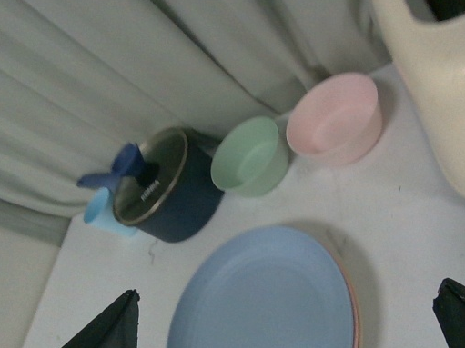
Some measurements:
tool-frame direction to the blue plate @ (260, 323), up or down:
down
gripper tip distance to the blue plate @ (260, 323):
31 centimetres
